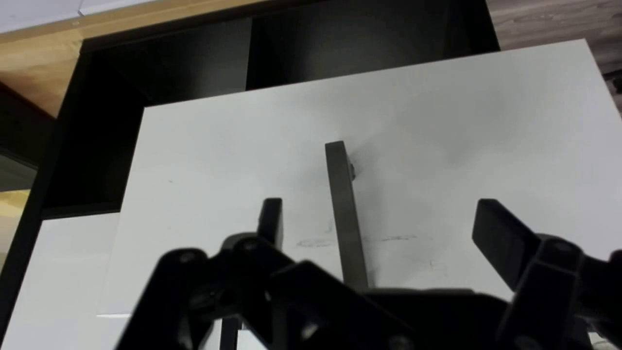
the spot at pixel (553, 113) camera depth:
0.22 m
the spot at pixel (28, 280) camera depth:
0.49 m
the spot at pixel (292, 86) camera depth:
0.27 m
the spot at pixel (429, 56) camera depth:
0.75 m
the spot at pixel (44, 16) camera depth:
0.74 m
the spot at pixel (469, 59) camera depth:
0.25 m
